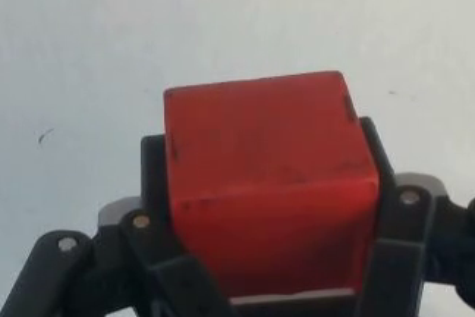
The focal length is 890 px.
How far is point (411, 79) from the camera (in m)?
0.563
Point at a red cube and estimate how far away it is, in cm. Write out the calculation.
Location: (267, 168)
Endpoints: (169, 196), (378, 180)
Span in the image = sqrt((378 - 169)**2 + (196 - 180)**2) = 210 px
Physical span ~ 4.1 cm
Depth = focal length * physical span / span in the image = 890 * 4.1 / 210 = 17.4 cm
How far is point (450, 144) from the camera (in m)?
0.598
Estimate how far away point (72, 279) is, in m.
0.179
